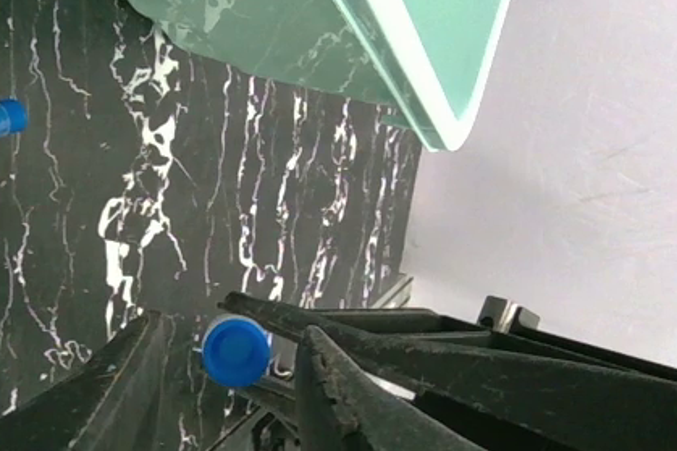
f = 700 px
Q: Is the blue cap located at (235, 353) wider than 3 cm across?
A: nope
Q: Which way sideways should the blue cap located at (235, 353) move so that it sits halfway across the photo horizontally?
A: right
